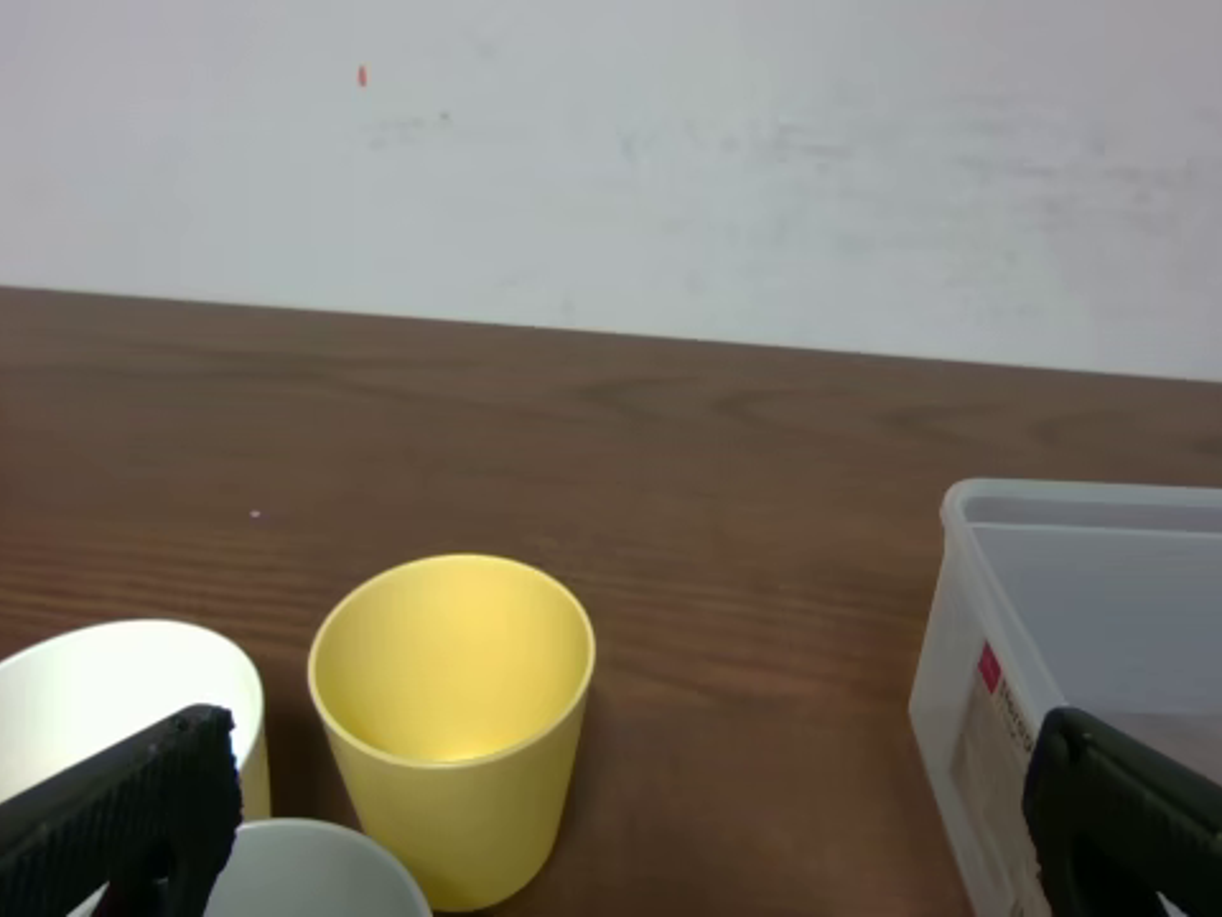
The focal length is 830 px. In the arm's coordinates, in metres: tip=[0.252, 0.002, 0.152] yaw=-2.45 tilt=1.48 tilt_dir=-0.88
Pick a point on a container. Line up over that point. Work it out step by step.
Container: pixel (1207, 612)
Going straight down, the gripper lands: below the image
Error right in the image ≈ 0.225 m
Error up in the image ≈ 0.168 m
Image right, in the arm's axes = (cos(yaw), sin(yaw)) = (cos(-2.45), sin(-2.45)) = (-0.770, -0.638)
Image up, in the arm's axes = (-sin(yaw), cos(yaw)) = (0.638, -0.770)
Move = error right · image right + error up · image up = 0.225 · (-0.770, -0.638) + 0.168 · (0.638, -0.770) = (-0.066, -0.273) m
Target = tip + move = (0.252, 0.002) + (-0.066, -0.273) = (0.186, -0.271) m
Distance to move = √((-0.066)² + (-0.273)²) = 0.281 m
Lined up already (within 0.02 m)? 0.281 ≥ 0.02, so no
